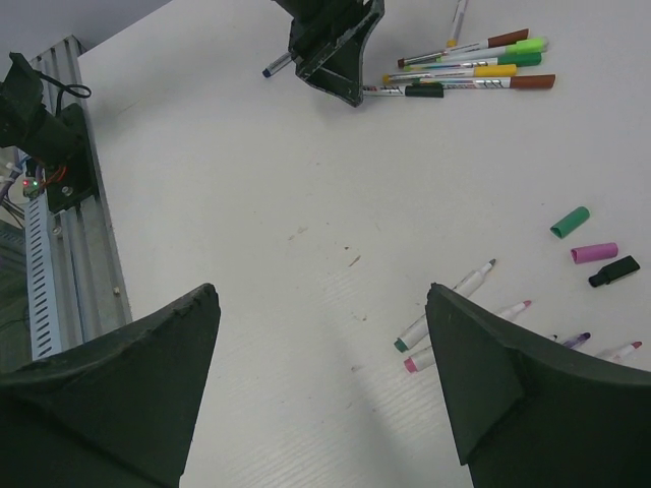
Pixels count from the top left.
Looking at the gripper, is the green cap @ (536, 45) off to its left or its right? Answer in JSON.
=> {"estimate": "right"}
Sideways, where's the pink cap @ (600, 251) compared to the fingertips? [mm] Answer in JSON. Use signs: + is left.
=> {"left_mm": -217}
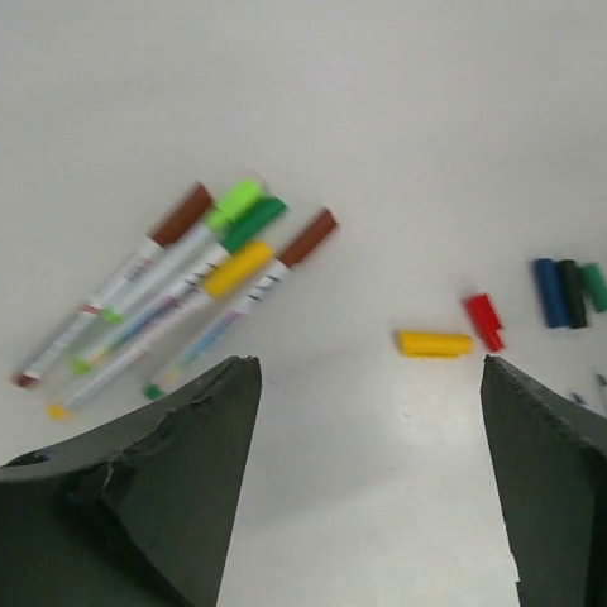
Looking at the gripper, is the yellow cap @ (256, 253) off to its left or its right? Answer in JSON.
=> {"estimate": "left"}
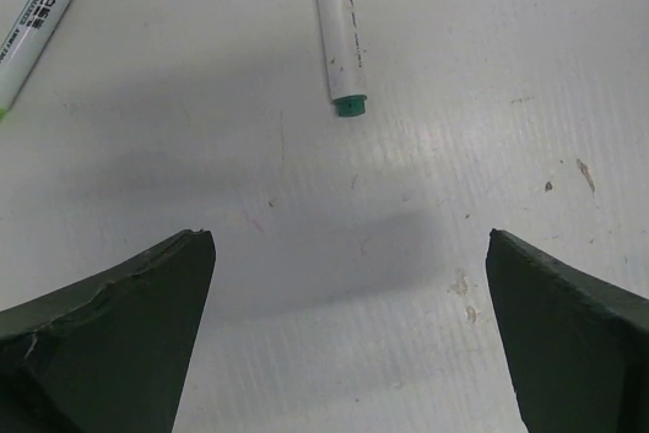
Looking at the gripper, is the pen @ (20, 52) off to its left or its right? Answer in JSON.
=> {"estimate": "left"}
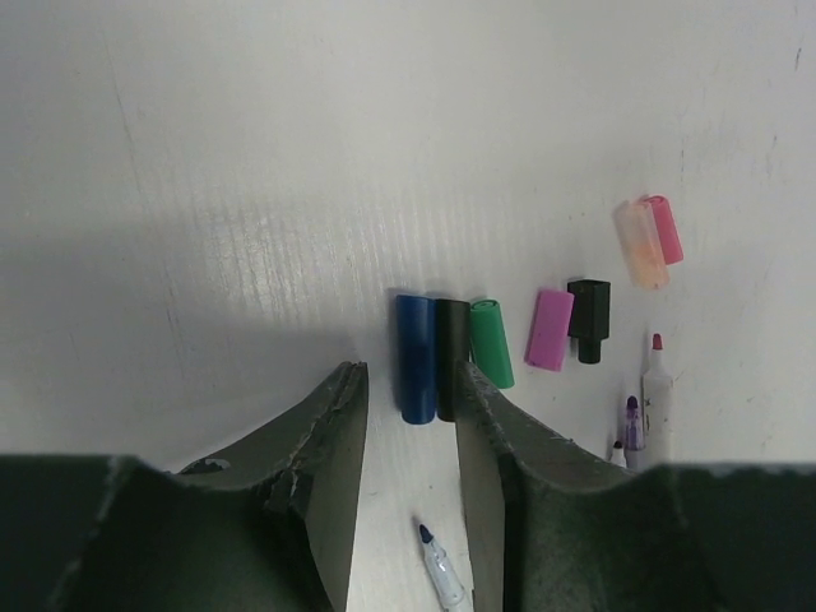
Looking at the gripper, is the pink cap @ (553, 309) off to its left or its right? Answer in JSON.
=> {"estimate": "right"}
